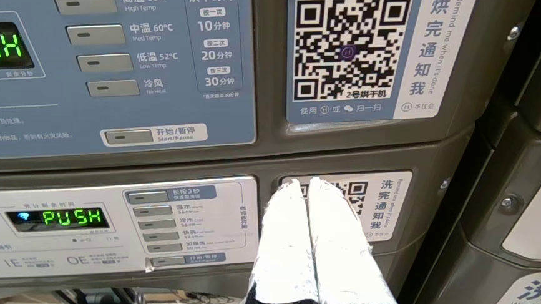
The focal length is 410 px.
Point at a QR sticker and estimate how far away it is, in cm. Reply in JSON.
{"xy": [349, 27], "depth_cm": 21.5}
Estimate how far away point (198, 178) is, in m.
0.280
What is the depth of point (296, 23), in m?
0.211
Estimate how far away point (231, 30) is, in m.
0.205
